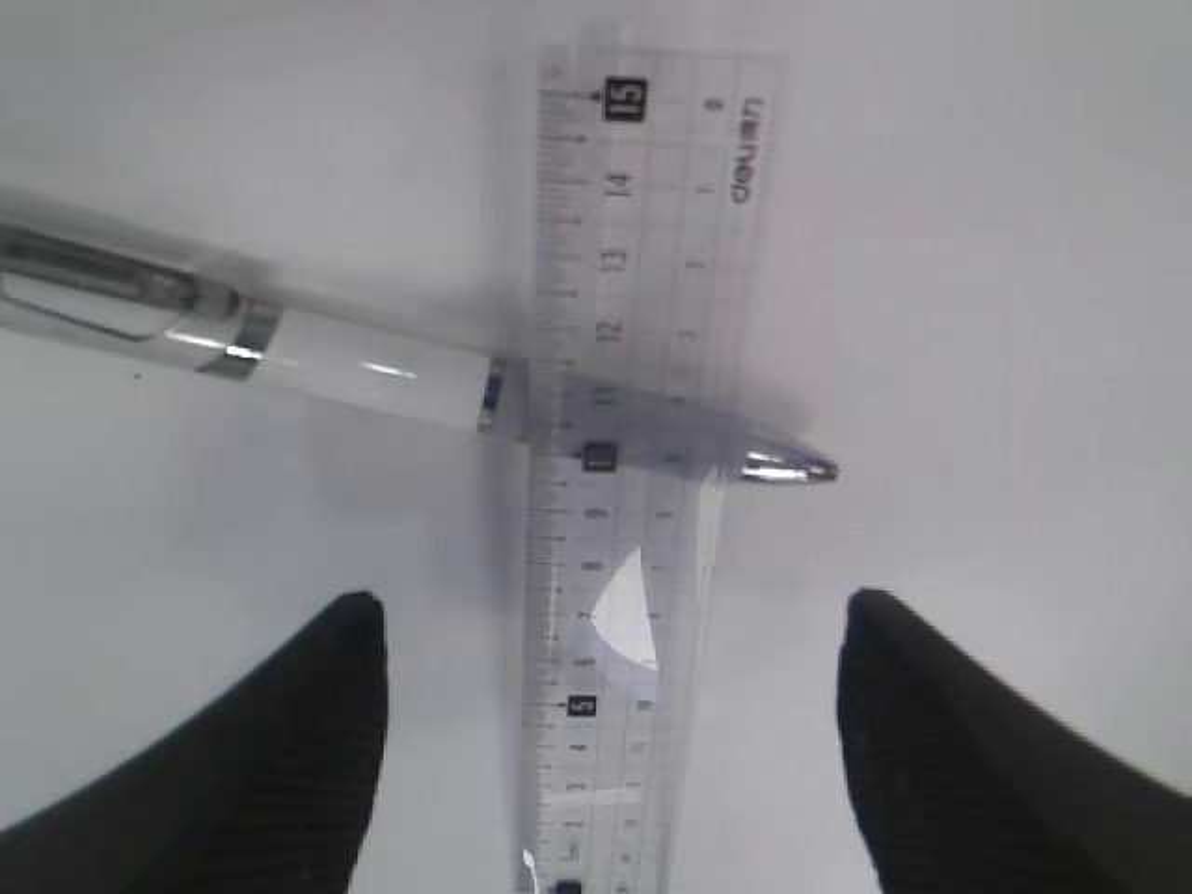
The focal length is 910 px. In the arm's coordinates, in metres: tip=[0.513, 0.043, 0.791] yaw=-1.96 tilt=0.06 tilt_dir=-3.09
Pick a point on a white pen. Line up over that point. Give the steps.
White pen: at (354, 358)
Spot straight below the gripper: (608, 552)
Error right in the picture ≈ -0.036 m
Error up in the picture ≈ 0.034 m
Picture right, in the arm's axes = (cos(yaw), sin(yaw)) = (cos(-1.96), sin(-1.96)) = (-0.379, -0.925)
Picture up, in the arm's axes = (-sin(yaw), cos(yaw)) = (0.925, -0.379)
Move = error right * picture right + error up * picture up = -0.036 * (-0.379, -0.925) + 0.034 * (0.925, -0.379) = (0.045, 0.020) m
New position = tip + move = (0.513, 0.043) + (0.045, 0.020) = (0.558, 0.063) m
Distance to move = sqrt(0.045^2 + 0.020^2) = 0.049 m
Lined up already (within 0.02 m)? 0.049 >= 0.02, so no
